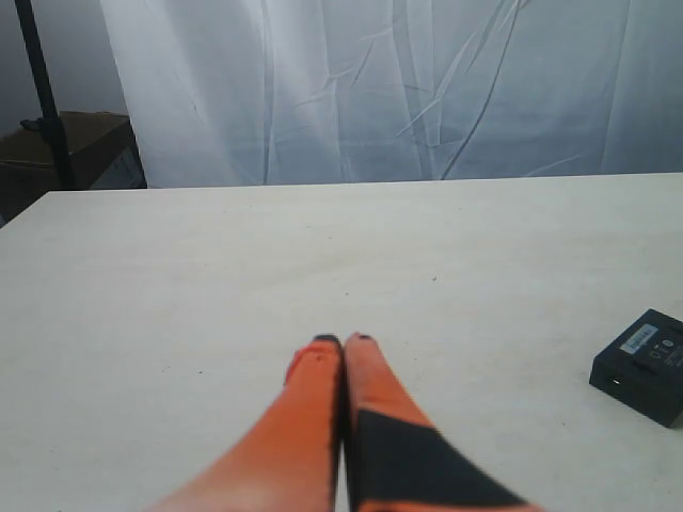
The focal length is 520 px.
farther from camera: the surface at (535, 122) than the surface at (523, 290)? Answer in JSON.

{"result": true}

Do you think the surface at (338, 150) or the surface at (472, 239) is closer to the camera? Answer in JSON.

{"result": "surface at (472, 239)"}

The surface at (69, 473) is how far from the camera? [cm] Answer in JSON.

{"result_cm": 33.3}

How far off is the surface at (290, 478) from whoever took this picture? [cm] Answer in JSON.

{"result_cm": 6.5}

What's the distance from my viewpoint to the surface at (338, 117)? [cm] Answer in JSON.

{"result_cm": 81.8}

